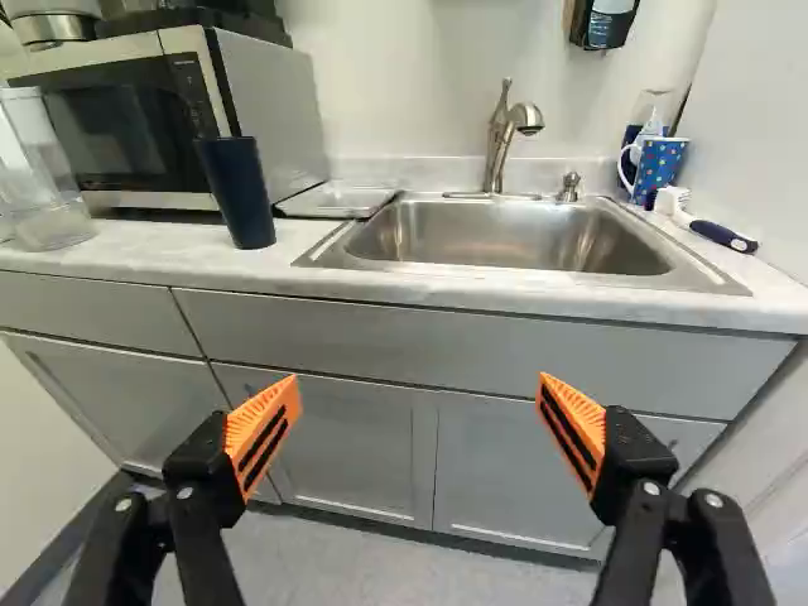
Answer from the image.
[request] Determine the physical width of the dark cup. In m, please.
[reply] 0.081
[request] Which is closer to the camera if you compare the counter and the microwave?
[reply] counter
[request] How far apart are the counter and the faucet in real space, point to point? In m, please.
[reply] 0.754
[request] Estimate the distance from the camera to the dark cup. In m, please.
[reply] 0.465
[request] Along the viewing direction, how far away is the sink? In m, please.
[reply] 0.812
